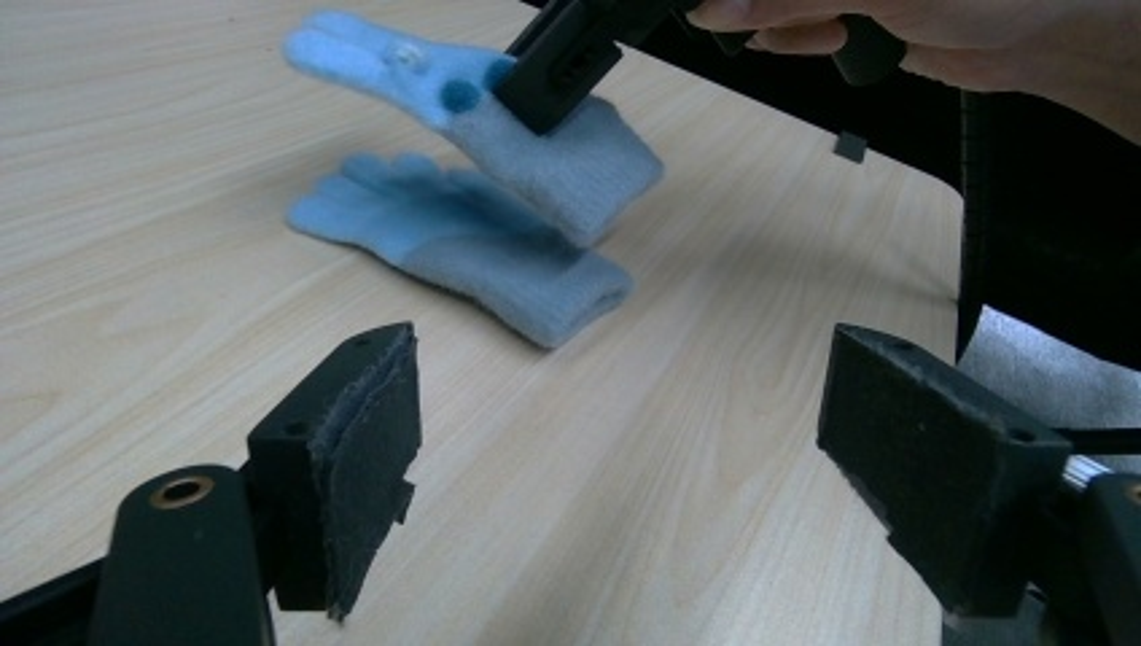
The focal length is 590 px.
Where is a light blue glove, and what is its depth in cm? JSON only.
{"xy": [434, 219], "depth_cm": 23.1}
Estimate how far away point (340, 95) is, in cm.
31.2
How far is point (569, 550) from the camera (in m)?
0.156
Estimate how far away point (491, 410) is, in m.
0.184
